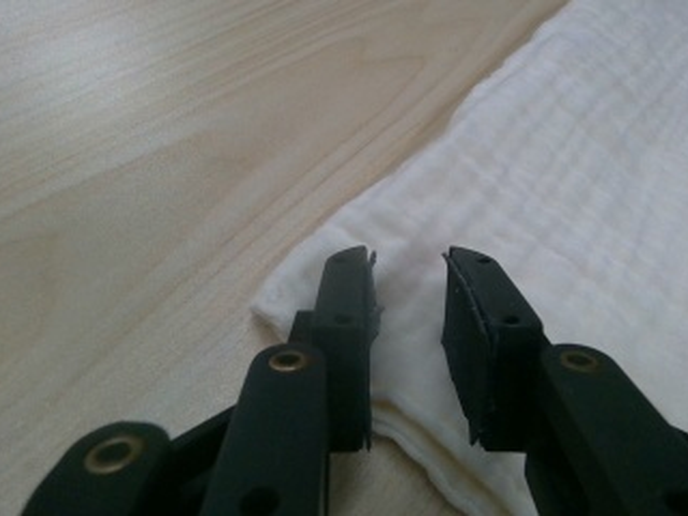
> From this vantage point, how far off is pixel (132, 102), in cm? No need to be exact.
14 centimeters
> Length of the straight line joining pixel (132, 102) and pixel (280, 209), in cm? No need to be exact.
6 centimeters
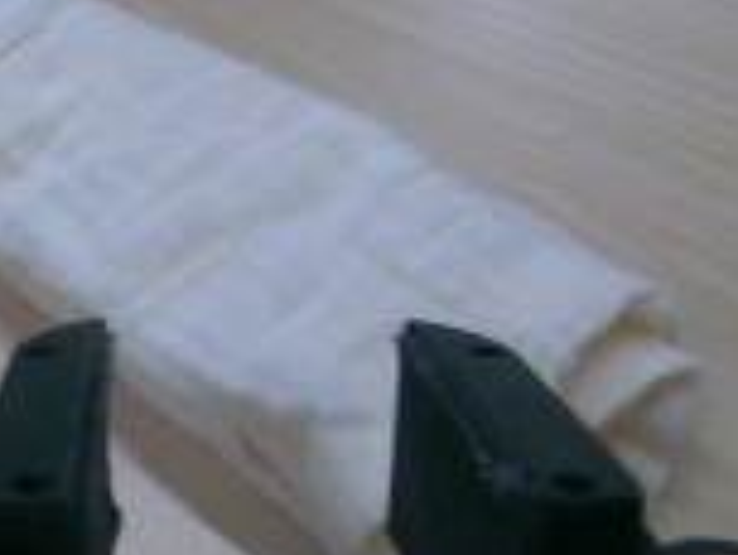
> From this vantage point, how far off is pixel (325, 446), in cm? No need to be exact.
16 centimeters
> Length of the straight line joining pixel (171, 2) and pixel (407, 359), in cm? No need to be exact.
21 centimeters
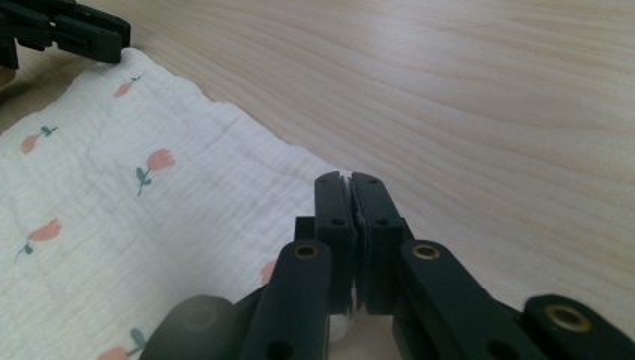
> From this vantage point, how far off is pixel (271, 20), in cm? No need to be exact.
23 centimeters
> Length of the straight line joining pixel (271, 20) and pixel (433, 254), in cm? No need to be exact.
22 centimeters
